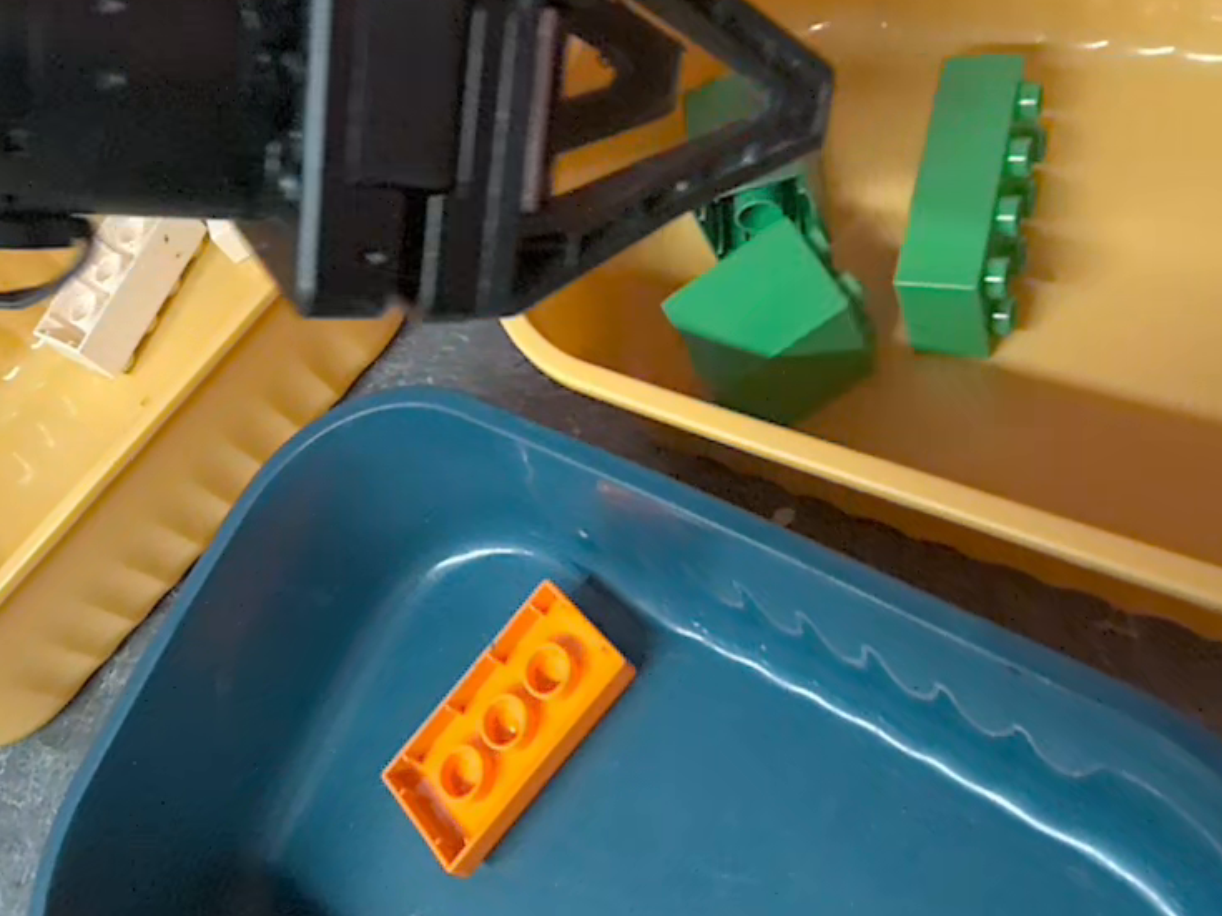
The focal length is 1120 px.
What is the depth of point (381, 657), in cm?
31.4
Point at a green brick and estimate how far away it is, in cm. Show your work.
Pixel: (971, 195)
Endpoints: (947, 354), (992, 55)
Span in the image = √((992 − 947)² + (354 − 55)²) = 302 px
True span ≈ 7.0 cm
Depth = focal length × true span ÷ span in the image = 1120 × 7.0 ÷ 302 = 26.0 cm
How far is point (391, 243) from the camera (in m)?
0.162
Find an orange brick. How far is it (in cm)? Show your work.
Pixel: (527, 700)
Endpoints: (421, 830), (593, 625)
Span in the image = √((593 − 421)² + (830 − 625)²) = 268 px
True span ≈ 6.5 cm
Depth = focal length × true span ÷ span in the image = 1120 × 6.5 ÷ 268 = 27.2 cm
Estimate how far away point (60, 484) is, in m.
0.407
